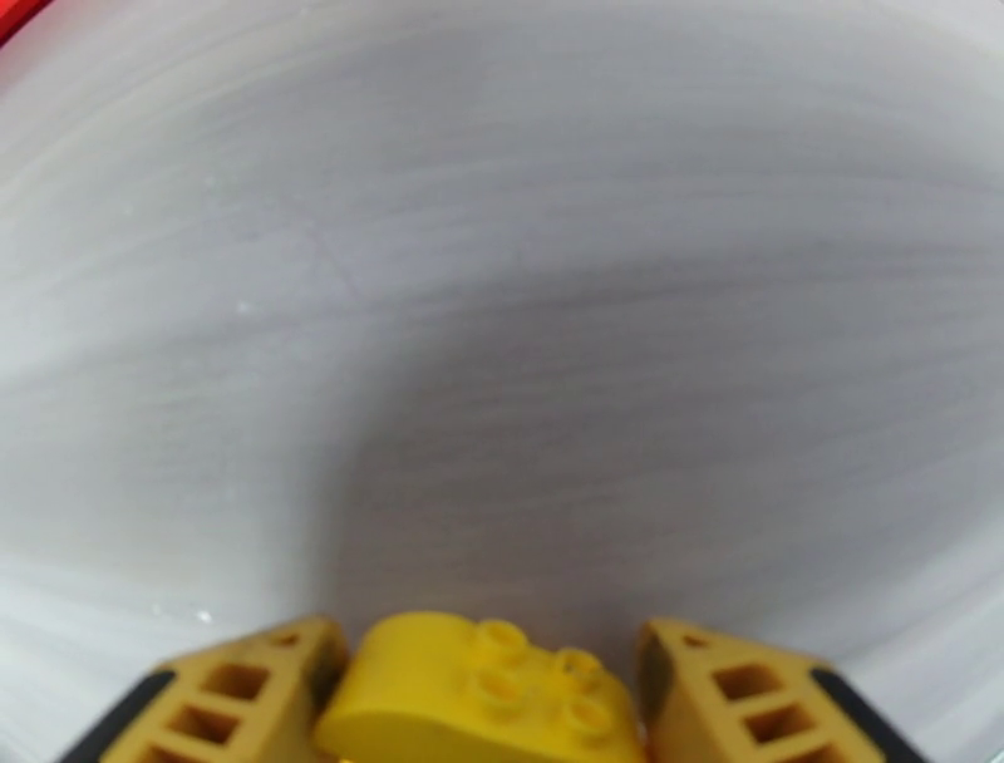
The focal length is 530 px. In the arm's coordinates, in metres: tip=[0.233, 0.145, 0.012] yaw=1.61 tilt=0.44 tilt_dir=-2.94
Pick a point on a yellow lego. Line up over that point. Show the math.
Yellow lego: pixel (437, 687)
Spot straight below the gripper: (510, 645)
Offset right in the picture ≈ -0.009 m
Offset up in the picture ≈ 0.006 m (measured in the arm's xy plane; from this camera angle, the point appears below the landing spot)
Picture right, in the arm's axes = (cos(yaw), sin(yaw)) = (cos(1.61), sin(1.61)) = (-0.039, 0.999)
Picture up, in the arm's axes = (-sin(yaw), cos(yaw)) = (-0.999, -0.039)
Move = offset right · picture right + offset up · picture up = -0.009 · (-0.039, 0.999) + 0.006 · (-0.999, -0.039) = (-0.006, -0.009) m
Target = tip + move = (0.233, 0.145) + (-0.006, -0.009) = (0.227, 0.136) m
Length of the move = √((-0.006)² + (-0.009)²) = 0.011 m
Lined up to begin with (within 0.02 m)? 0.011 < 0.02, so yes
